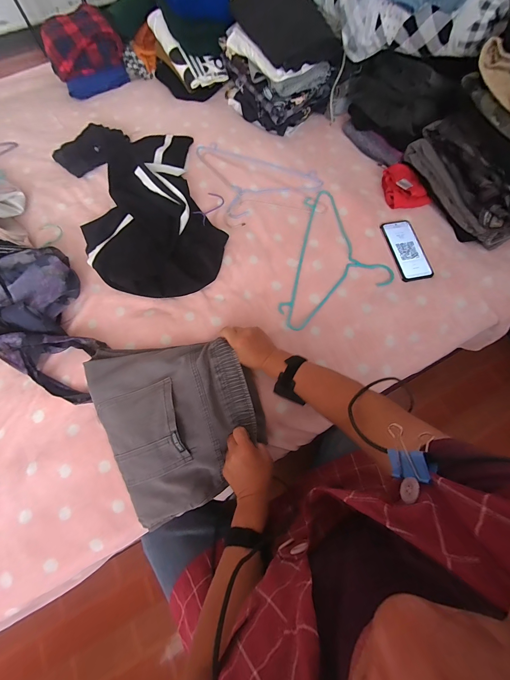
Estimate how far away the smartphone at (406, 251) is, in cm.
67.5
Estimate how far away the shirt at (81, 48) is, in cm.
94.4
